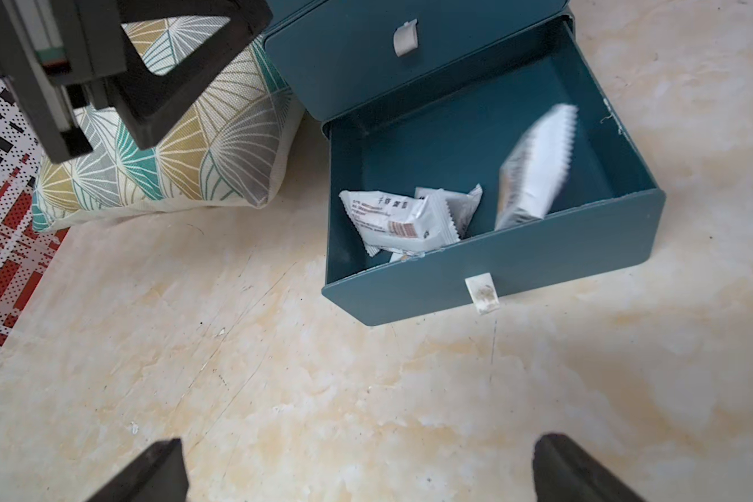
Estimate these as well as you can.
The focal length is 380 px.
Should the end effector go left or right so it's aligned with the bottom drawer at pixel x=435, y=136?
Right.

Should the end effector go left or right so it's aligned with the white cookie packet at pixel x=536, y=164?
Right.

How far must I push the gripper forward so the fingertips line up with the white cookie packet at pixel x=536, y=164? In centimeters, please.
~13.3 centimeters.

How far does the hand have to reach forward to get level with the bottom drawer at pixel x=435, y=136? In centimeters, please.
~28.8 centimeters.

